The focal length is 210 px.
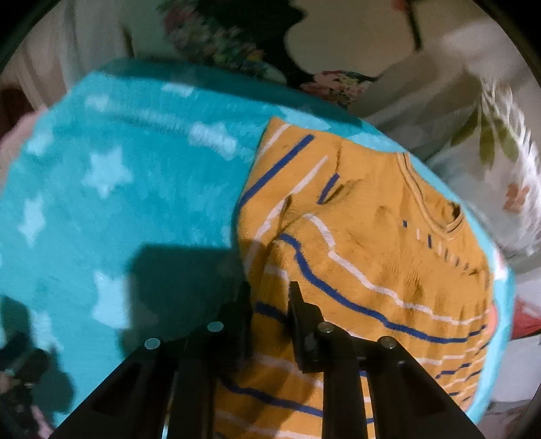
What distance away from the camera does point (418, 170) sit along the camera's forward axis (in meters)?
0.220

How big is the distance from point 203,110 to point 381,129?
26.8cm

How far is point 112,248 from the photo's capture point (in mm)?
119

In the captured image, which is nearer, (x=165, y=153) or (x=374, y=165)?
(x=165, y=153)

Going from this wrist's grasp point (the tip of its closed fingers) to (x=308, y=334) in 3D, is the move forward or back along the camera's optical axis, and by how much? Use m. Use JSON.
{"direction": "back", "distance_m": 0.055}

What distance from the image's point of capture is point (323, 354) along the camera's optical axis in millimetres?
66

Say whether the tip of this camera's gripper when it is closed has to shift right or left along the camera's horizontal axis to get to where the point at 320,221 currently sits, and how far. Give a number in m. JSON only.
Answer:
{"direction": "right", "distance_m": 0.034}

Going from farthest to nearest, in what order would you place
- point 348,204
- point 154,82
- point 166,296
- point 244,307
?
1. point 154,82
2. point 348,204
3. point 166,296
4. point 244,307

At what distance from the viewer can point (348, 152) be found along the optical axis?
0.565 feet

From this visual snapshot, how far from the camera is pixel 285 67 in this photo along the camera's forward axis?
16.0cm

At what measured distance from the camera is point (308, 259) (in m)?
0.124

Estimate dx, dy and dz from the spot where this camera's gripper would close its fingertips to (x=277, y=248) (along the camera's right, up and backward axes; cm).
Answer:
(0.5, 2.7, 1.2)

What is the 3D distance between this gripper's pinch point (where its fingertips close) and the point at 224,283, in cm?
2.9

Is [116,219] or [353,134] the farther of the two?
[353,134]

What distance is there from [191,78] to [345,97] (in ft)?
0.611

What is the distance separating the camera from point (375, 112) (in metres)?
0.247

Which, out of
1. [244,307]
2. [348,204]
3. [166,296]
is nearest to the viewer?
[244,307]

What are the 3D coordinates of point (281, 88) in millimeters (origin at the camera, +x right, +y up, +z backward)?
(17, 164, -195)

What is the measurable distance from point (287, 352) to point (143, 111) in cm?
23.7

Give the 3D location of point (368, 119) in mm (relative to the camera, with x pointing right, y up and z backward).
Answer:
(158, 176, -263)

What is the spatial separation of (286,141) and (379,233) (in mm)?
108

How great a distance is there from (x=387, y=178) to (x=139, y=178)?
22.8 cm

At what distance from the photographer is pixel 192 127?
0.528 ft

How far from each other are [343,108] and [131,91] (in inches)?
10.44

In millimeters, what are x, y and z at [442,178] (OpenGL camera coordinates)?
(289, 88, -244)

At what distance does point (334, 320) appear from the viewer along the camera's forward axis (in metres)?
0.122

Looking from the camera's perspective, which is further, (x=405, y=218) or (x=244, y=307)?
(x=405, y=218)
